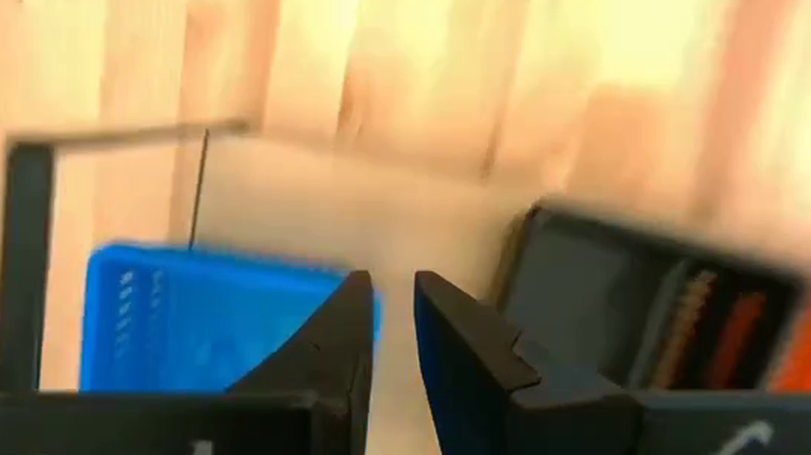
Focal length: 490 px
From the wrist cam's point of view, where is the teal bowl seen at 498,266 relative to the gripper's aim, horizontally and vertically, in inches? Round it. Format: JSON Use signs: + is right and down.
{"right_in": null, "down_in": null}
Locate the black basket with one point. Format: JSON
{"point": [629, 300]}
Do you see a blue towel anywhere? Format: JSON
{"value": false}
